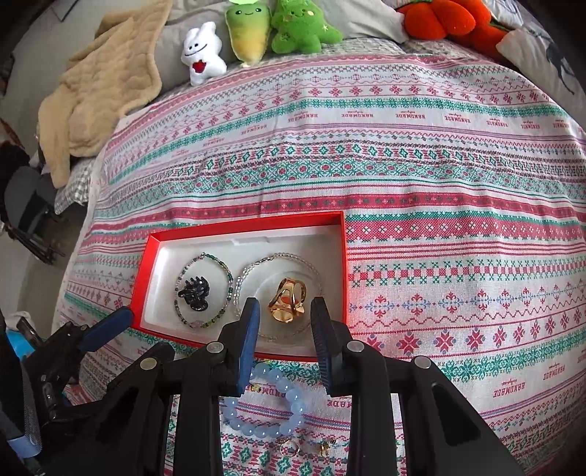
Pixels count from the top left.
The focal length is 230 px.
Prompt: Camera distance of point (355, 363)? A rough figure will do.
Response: Maybe 7 centimeters.

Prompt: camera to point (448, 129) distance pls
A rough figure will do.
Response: 20 centimeters or so.

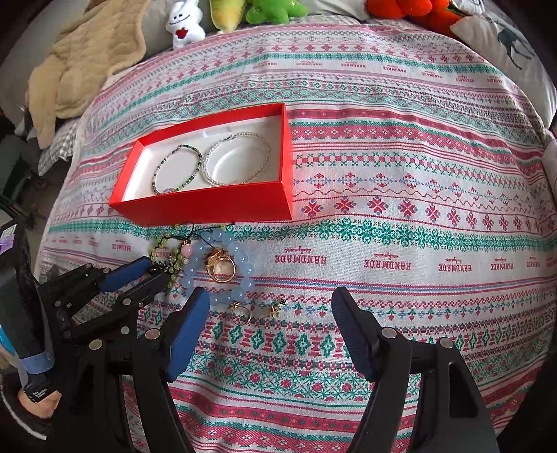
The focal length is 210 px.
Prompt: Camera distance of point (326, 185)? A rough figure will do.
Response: Maybe 19 centimeters.

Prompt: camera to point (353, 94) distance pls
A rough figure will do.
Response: 23 centimeters or so.

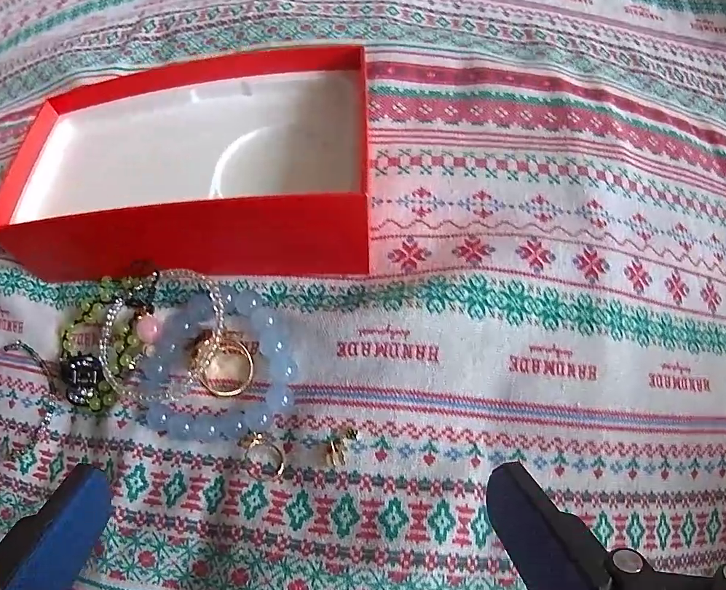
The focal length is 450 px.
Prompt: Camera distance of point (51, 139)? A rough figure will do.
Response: Maybe 20 centimeters.

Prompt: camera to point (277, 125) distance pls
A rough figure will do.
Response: 20 centimeters or so.

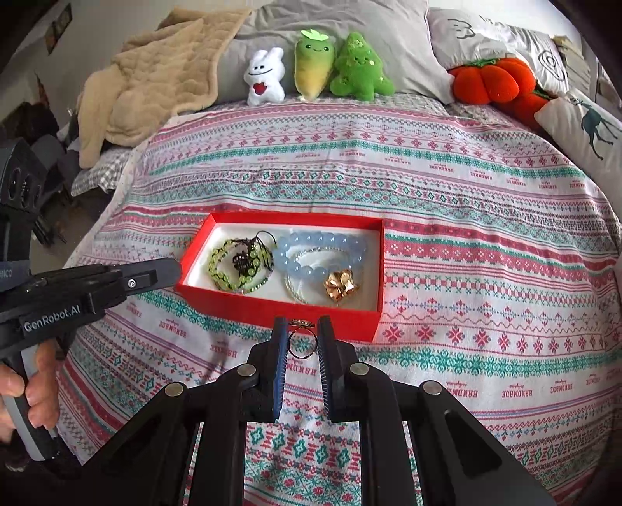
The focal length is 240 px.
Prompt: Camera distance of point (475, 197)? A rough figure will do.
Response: Maybe 27 centimeters.

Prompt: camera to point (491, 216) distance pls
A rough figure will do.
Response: 24 centimeters or so.

